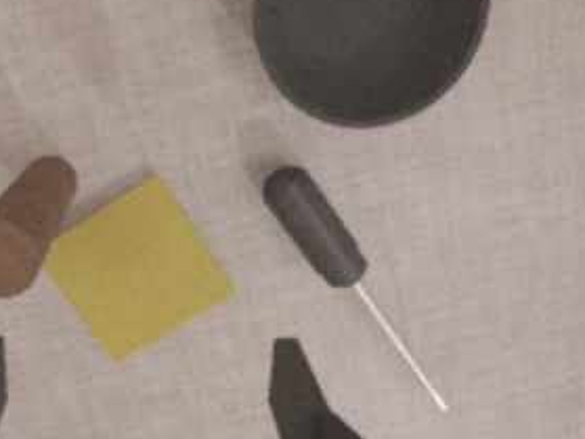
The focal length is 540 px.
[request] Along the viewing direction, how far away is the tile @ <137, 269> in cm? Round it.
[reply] 22 cm
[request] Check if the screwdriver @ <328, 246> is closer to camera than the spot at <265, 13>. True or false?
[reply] false
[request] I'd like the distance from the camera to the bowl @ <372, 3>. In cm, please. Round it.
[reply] 21 cm
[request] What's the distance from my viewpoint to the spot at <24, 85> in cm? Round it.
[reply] 18 cm
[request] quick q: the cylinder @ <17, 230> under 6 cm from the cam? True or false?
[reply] false
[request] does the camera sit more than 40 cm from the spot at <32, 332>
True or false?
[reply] false
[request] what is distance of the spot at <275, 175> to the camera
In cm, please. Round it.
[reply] 21 cm
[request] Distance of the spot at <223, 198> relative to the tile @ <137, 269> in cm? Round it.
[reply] 5 cm
